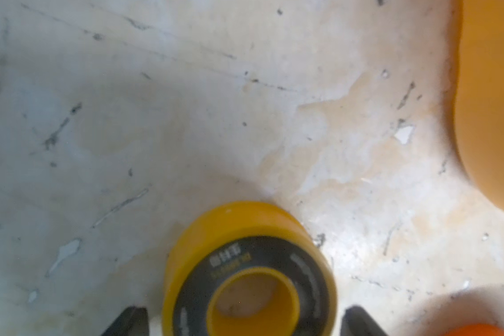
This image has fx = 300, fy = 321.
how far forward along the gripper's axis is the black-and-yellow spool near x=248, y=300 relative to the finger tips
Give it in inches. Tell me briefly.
Roughly 0.4 inches ahead of the tips.
